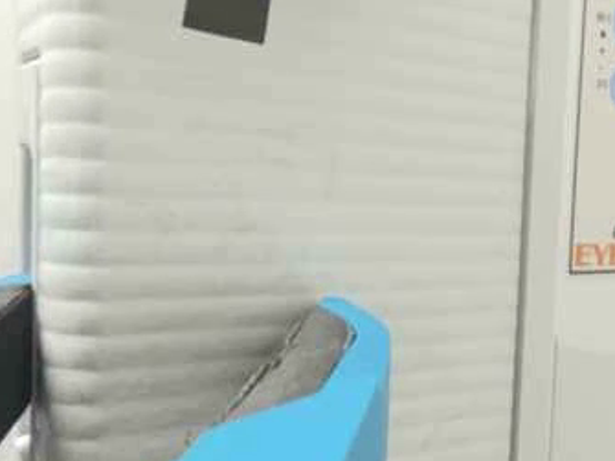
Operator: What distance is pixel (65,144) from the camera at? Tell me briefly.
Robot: Looks like 9.7 centimeters.
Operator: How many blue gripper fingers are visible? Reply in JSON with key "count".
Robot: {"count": 2}
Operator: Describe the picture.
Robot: Blue gripper fingers with grey and dark pads are in front of a pale, horizontally ribbed panel with a dark patch at the top, and part of a poster with orange lettering shows at the right.
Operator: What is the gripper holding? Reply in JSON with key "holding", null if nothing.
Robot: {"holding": null}
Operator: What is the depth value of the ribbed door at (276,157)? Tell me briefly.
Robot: Approximately 10.6 centimeters.
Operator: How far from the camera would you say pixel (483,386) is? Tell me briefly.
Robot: Roughly 12.4 centimeters.
